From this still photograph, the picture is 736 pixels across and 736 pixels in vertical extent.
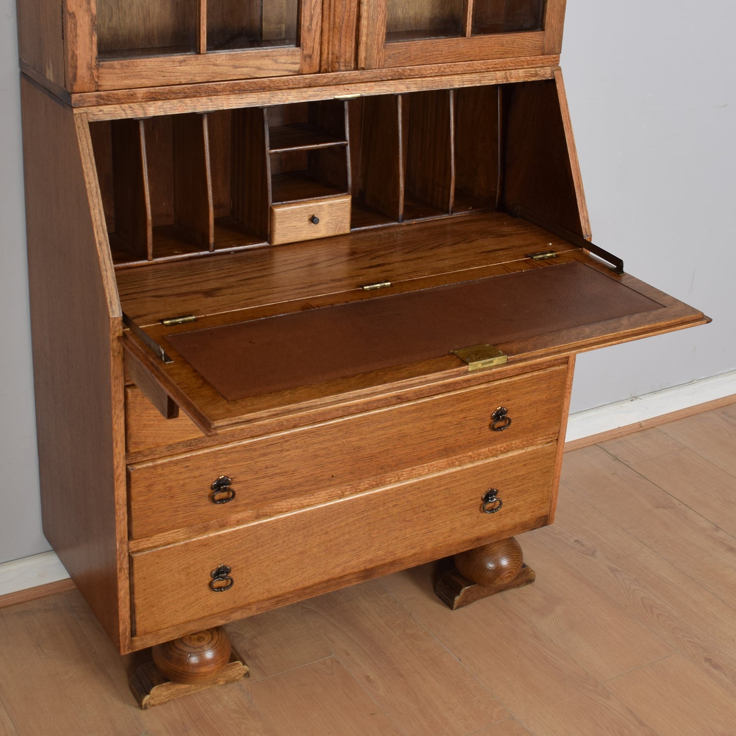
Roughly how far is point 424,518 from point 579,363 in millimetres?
1010

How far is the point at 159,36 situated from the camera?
169 cm

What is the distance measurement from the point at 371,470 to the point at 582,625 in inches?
28.7

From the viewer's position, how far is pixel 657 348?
3.15m

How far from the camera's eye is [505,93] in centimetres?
223

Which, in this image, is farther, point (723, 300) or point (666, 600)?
point (723, 300)

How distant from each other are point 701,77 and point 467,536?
4.67ft

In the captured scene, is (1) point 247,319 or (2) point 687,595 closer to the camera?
(1) point 247,319

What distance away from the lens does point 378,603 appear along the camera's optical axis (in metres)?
2.40

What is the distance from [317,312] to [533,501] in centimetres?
82

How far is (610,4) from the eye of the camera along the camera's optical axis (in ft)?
8.13

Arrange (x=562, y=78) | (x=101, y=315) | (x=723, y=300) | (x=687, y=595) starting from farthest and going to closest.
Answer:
1. (x=723, y=300)
2. (x=687, y=595)
3. (x=562, y=78)
4. (x=101, y=315)

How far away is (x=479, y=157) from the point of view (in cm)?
231

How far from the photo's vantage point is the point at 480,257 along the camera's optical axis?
6.79 ft

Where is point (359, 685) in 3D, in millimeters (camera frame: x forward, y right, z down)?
(2150, -17, 676)

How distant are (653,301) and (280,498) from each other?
2.62 ft

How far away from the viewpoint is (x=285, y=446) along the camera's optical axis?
6.17ft

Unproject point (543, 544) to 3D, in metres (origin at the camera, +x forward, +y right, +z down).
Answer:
(2.65, 0.46, 0.46)

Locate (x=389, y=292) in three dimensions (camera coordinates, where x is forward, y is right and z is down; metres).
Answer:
(1.91, 0.04, -0.14)

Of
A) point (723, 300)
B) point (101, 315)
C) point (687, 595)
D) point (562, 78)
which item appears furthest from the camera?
point (723, 300)

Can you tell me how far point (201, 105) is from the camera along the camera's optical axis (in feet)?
5.67

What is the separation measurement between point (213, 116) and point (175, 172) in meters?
0.14

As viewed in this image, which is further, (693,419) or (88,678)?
(693,419)
